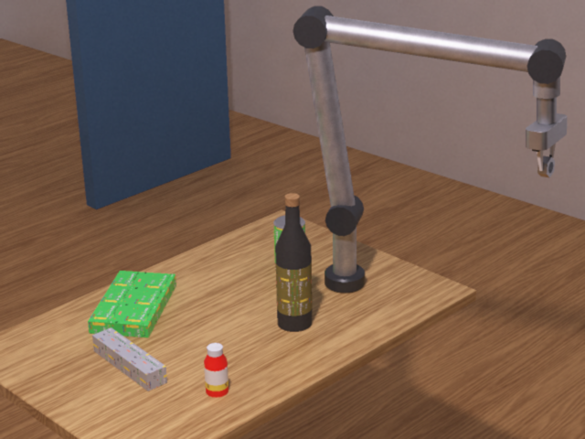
Can you tell how far the surface at (193,251) is from the camera? In centimeters, please. Just the number.
292
Compute the depth of the box at (130,358) in camera coordinates. In centimeters, please. Just the number.
241
Camera-to-bottle at (216,371) range? In centimeters, please. Just the number.
233
camera to the surface at (295,273) distance pls
In centimeters, please. Just the number.
251
which is deeper the surface at (330,22) or the surface at (423,157)
surface at (423,157)
How far off is the surface at (133,295) from whoever took this picture? In centimeters, please. Just the number.
266
Distance between the surface at (330,22) and the box at (130,358) please
In centimeters, please. Just the number.
80
Can you tell if the surface at (134,282) is more than 600 centimetres away from the camera?
No
